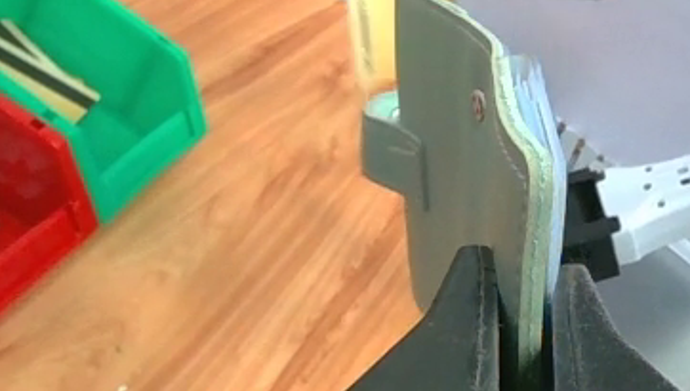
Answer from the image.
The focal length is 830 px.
real distance the spot at (666, 109) to the spot at (393, 306) (cm)	41.7
more distant of the spot at (666, 109) / the spot at (56, 193)	spot at (666, 109)
farther from camera (the spot at (168, 94) vs the spot at (595, 138))	spot at (595, 138)
depth of the spot at (161, 65) (cm)	61.1
